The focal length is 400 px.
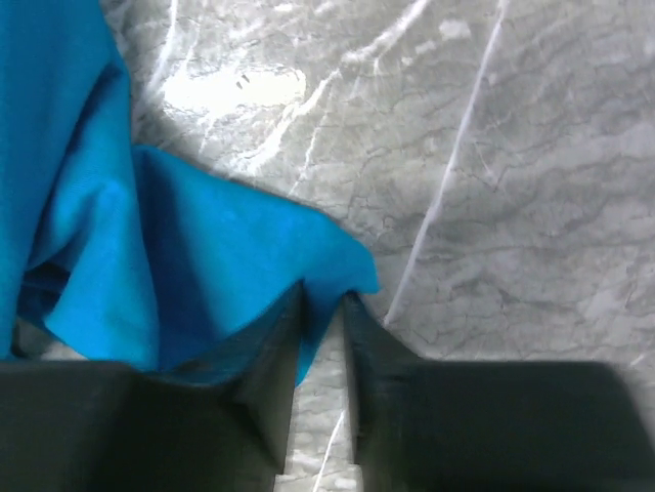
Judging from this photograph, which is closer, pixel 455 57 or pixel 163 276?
pixel 455 57

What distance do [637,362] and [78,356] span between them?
0.226m

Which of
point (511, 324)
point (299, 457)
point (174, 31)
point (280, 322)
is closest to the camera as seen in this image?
point (280, 322)

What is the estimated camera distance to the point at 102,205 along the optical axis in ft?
0.387

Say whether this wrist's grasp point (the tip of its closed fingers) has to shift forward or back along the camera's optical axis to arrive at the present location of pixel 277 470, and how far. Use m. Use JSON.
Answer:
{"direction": "back", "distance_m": 0.046}

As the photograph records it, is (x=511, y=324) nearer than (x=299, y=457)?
Yes

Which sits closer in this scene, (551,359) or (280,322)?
(280,322)

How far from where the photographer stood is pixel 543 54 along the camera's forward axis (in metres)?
0.120

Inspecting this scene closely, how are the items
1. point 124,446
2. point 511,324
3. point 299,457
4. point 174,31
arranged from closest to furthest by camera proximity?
point 124,446, point 174,31, point 511,324, point 299,457

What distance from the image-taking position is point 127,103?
0.126 metres

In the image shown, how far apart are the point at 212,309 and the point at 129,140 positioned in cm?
6.5

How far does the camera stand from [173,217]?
5.49 inches

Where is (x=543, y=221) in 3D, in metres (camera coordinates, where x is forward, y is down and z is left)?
(0.135, -0.008, -0.071)

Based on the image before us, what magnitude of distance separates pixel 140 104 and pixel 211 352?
3.77 inches

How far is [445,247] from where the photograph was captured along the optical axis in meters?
0.142

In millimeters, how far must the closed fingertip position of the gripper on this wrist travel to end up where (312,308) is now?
6

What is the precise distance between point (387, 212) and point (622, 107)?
0.258 ft

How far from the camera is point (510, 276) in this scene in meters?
0.143

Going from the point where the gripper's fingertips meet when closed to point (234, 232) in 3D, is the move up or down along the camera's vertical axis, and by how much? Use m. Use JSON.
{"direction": "up", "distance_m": 0.023}

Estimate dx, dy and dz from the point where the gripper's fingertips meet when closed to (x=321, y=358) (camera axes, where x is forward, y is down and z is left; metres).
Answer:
(0.012, 0.027, 0.000)

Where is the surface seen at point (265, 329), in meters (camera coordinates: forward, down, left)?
(0.099, 0.021, 0.017)

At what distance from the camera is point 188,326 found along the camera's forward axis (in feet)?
0.501

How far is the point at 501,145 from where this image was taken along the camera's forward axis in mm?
129

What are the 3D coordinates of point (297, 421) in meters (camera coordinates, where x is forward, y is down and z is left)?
(0.173, 0.077, 0.017)

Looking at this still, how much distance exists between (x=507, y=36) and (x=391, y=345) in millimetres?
98

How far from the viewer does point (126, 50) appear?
131 millimetres

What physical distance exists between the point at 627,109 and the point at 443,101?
0.183ft
